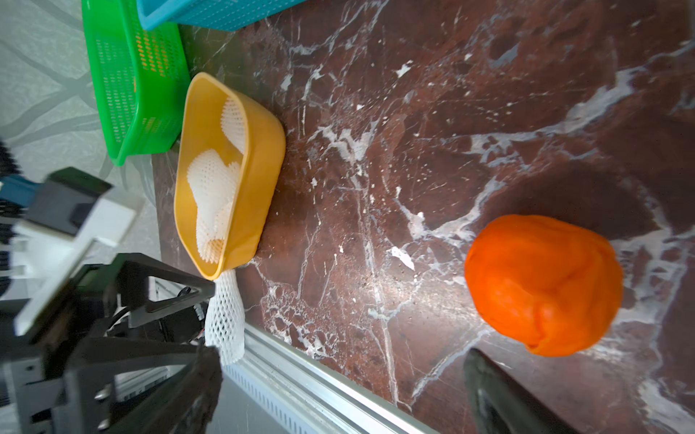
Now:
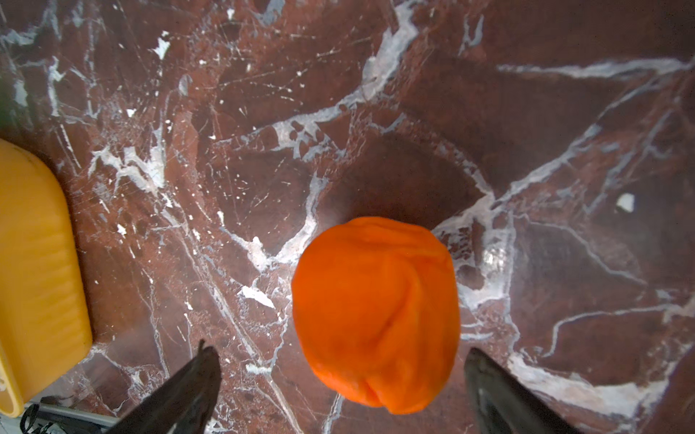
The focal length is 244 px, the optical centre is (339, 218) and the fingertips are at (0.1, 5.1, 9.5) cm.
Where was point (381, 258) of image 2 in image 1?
[568, 237]
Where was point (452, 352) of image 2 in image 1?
[608, 322]
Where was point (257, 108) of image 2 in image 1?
[463, 121]
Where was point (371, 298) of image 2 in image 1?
[557, 258]
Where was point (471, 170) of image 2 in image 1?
[652, 206]
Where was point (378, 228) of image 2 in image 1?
[558, 222]
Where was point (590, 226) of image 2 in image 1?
out of view
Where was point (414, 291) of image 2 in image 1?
[595, 263]
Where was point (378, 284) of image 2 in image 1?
[564, 251]
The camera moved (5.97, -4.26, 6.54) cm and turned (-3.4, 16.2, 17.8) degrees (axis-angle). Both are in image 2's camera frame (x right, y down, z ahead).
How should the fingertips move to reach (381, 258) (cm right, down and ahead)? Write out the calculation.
Match in image 1: (568, 237)
Lens distortion: small
With the camera's turn undone = (568, 237) rotated by (3.4, -16.2, -17.8) degrees = (459, 172)
Disparity in y = 172 - 258 = -86 px
Pixels from centre = 172 - 218 = -46 px
Depth = (focal length · move down - pixels from centre · move ahead) / disparity = (244 · (-4.26) - (-46) · 6.54) / (-86) = (-1039.44 - (-300.84)) / (-86) = -738.6 / (-86) = 8.6 cm
Right of the camera = (x - centre x) · depth / focal length = (381 - 339) · 8.6 / 244 = 1.5 cm
Down from the camera = (y - centre y) · depth / focal length = (258 - 218) · 8.6 / 244 = 1.4 cm
Offset = (right, down, depth) - fingertips = (1.5, 1.4, 8.6) - (0.1, 5.1, 9.5) = (1.4, -3.7, -0.9) cm
Between the fingers? no
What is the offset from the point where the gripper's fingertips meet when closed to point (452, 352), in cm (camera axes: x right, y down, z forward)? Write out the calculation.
Match in image 1: (608, 322)
Lens distortion: small
With the camera's turn undone = (608, 322) rotated by (3.4, -16.2, -17.8) degrees = (499, 227)
Disparity in y = 227 - 352 = -125 px
Pixels from centre = 227 - 218 = 9 px
Depth = (focal length · move down - pixels from centre · move ahead) / disparity = (244 · (-4.26) - 9 · 6.54) / (-125) = (-1039.44 - 58.86) / (-125) = -1098.3 / (-125) = 8.8 cm
Right of the camera ≈ 4.1 cm
Down from the camera ≈ 4.5 cm
Offset = (right, down, depth) - fingertips = (4.1, 4.5, 8.8) - (0.1, 5.1, 9.5) = (4.0, -0.6, -0.7) cm
Between the fingers? maybe
